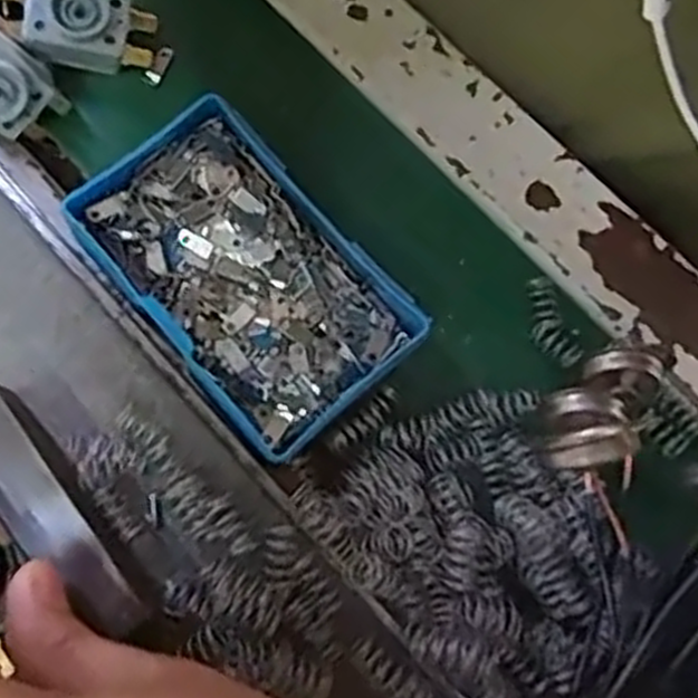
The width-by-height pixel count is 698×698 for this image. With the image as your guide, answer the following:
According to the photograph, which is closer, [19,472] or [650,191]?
[19,472]

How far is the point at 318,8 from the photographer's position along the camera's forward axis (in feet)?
1.092

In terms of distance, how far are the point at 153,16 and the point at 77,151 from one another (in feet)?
0.199

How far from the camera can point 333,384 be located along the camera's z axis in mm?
302

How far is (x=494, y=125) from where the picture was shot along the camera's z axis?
33.3cm

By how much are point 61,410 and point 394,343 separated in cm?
11.5

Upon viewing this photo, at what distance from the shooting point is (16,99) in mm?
297

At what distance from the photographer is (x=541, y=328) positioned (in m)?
0.321

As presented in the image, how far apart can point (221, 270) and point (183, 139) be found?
50mm

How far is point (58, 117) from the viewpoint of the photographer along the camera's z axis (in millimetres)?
321

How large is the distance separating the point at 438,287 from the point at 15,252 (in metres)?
0.151

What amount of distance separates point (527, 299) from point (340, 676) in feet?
0.475

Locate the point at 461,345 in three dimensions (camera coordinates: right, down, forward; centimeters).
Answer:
(3.9, -0.2, 31.9)

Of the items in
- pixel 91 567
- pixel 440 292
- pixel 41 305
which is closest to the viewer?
pixel 91 567

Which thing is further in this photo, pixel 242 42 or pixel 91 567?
pixel 242 42

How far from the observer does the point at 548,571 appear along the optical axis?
29.6 centimetres

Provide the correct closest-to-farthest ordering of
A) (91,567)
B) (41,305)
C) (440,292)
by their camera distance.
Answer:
1. (91,567)
2. (41,305)
3. (440,292)

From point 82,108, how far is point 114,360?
11.0 centimetres

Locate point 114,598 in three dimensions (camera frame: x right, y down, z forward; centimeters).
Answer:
(-6.5, 6.9, 24.3)

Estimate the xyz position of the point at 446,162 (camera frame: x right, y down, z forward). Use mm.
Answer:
(36, -70, 329)

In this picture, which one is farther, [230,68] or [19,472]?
[230,68]

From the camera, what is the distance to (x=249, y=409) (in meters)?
0.295

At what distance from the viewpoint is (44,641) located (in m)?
0.211
